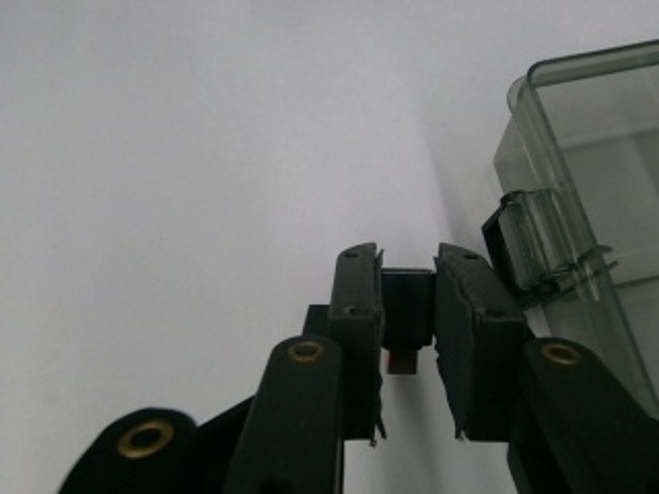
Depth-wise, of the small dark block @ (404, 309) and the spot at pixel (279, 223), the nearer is the small dark block @ (404, 309).
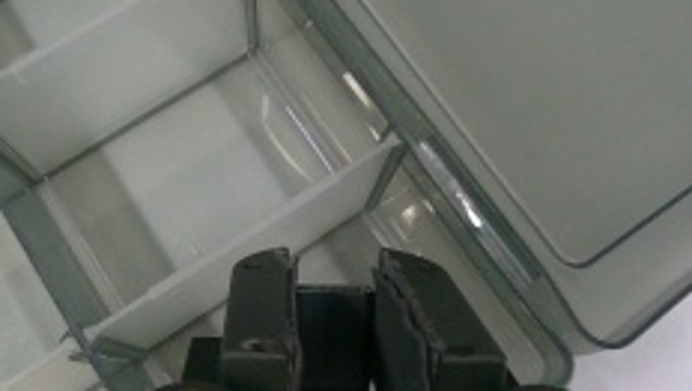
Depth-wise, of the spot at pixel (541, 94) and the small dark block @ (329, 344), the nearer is the small dark block @ (329, 344).
